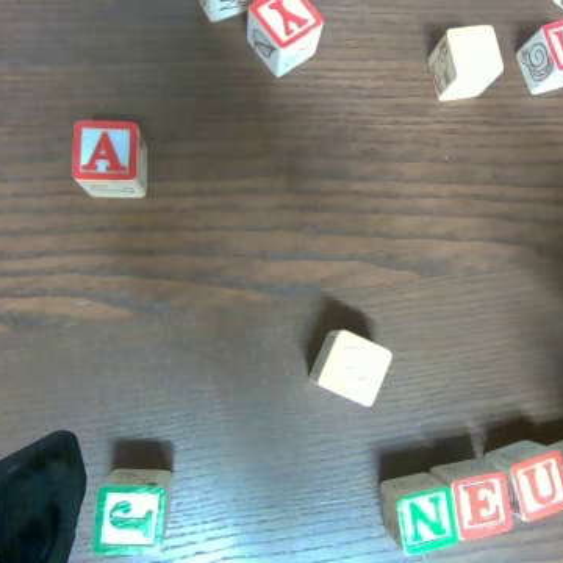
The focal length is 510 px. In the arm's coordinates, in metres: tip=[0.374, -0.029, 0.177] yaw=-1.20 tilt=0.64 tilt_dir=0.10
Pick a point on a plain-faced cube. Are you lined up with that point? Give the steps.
Plain-faced cube: pixel (465, 61)
Where the gripper would land if lowered straight down: (255, 395)
Offset right in the picture ≈ 0.111 m
Offset up in the picture ≈ 0.188 m
Picture right, in the arm's axes = (cos(yaw), sin(yaw)) = (cos(-1.20), sin(-1.20)) = (0.362, -0.932)
Picture up, in the arm's axes = (-sin(yaw), cos(yaw)) = (0.932, 0.362)
Move = offset right · picture right + offset up · picture up = 0.111 · (0.362, -0.932) + 0.188 · (0.932, 0.362) = (0.215, -0.035) m
Goal = tip + move = (0.374, -0.029) + (0.215, -0.035) = (0.589, -0.064) m
Length of the move = √(0.215² + (-0.035)²) = 0.218 m
Lined up (within 0.02 m)? 0.218 ≥ 0.02, so no
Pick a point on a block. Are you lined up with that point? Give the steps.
Block: pixel (354, 358)
Where the gripper would land if lowered straight down: (255, 395)
Offset right in the picture ≈ 0.047 m
Offset up in the picture ≈ 0.021 m
Picture right, in the arm's axes = (cos(yaw), sin(yaw)) = (cos(-1.20), sin(-1.20)) = (0.362, -0.932)
Picture up, in the arm's axes = (-sin(yaw), cos(yaw)) = (0.932, 0.362)
Move = offset right · picture right + offset up · picture up = 0.047 · (0.362, -0.932) + 0.021 · (0.932, 0.362) = (0.037, -0.036) m
Goal = tip + move = (0.374, -0.029) + (0.037, -0.036) = (0.411, -0.065) m
Length of the move = √(0.037² + (-0.036)²) = 0.052 m
Lined up (within 0.02 m)? 0.052 ≥ 0.02, so no
